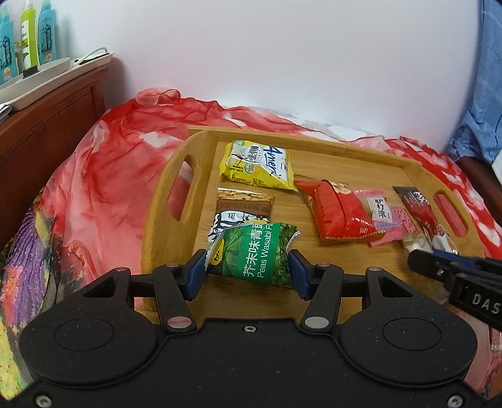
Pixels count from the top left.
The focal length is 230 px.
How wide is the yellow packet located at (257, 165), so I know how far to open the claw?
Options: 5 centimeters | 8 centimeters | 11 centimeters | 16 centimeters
8 centimeters
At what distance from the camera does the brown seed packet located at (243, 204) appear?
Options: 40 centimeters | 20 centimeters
20 centimeters
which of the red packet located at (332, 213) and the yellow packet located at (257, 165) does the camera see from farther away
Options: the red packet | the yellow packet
the yellow packet
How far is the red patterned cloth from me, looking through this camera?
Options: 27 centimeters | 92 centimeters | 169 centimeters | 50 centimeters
27 centimeters
